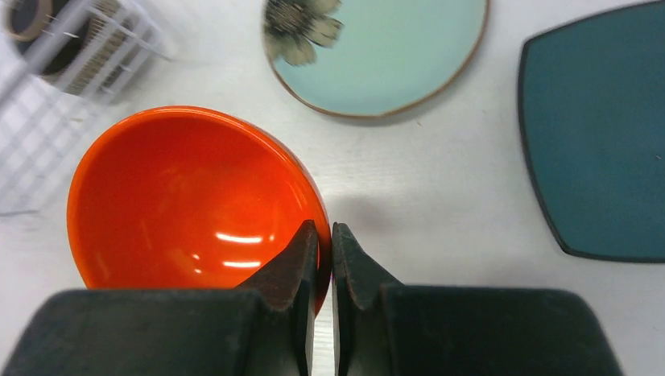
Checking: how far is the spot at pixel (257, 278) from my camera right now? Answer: Roughly 86 millimeters.
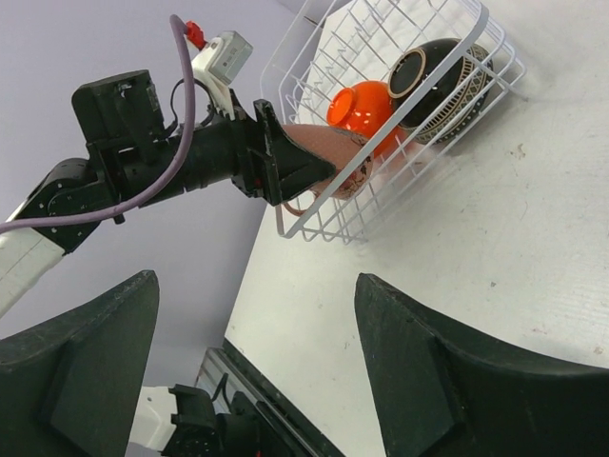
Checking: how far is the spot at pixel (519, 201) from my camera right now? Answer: Roughly 389 millimeters.
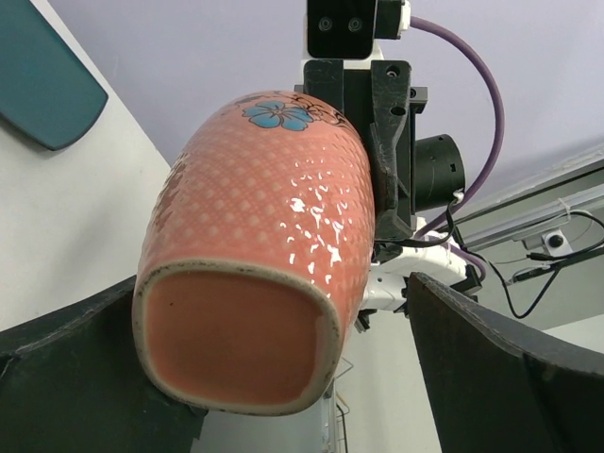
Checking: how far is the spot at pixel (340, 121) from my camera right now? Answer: Roughly 151 millimeters.
